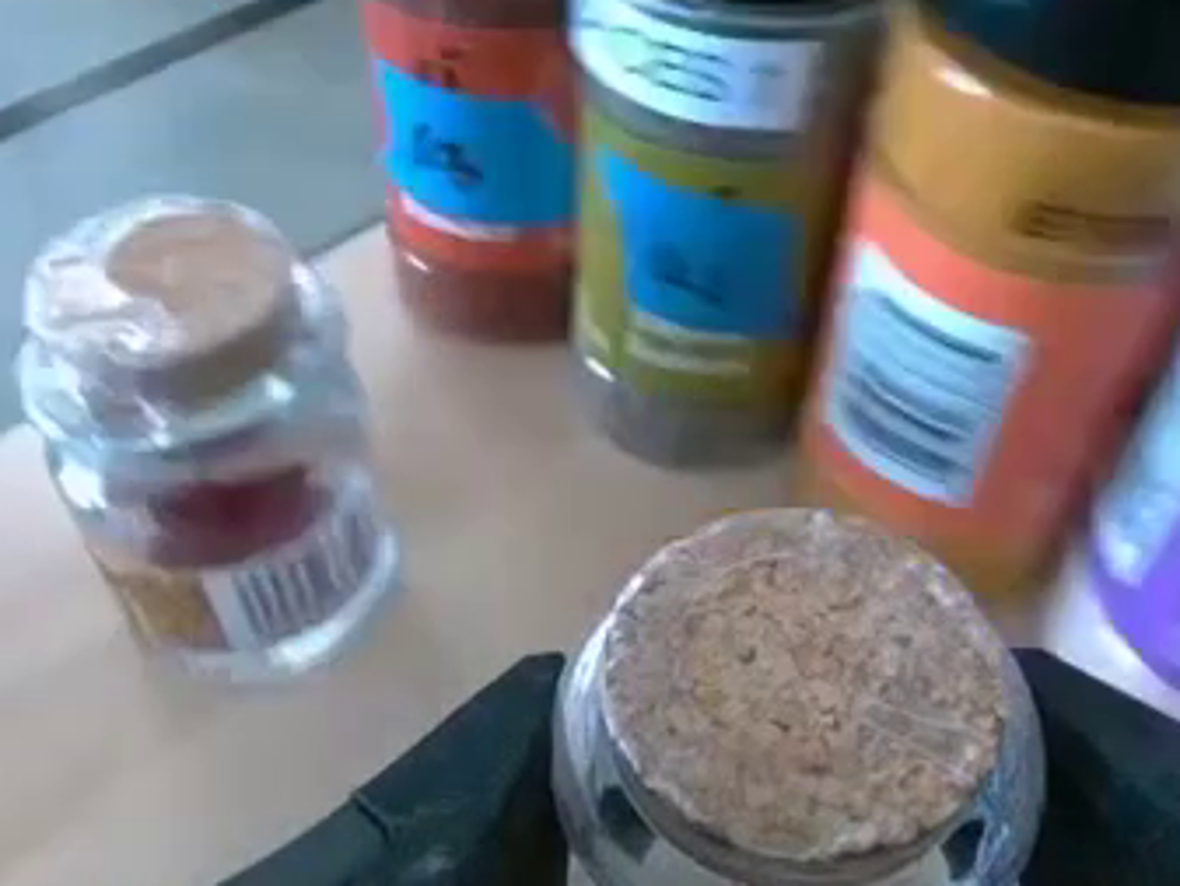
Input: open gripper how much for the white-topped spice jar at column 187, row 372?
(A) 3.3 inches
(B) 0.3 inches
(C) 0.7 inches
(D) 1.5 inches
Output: D
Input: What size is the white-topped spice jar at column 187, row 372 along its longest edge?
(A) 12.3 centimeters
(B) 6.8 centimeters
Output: B
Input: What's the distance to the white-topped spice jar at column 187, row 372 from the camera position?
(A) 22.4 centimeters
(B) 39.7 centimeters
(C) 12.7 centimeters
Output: C
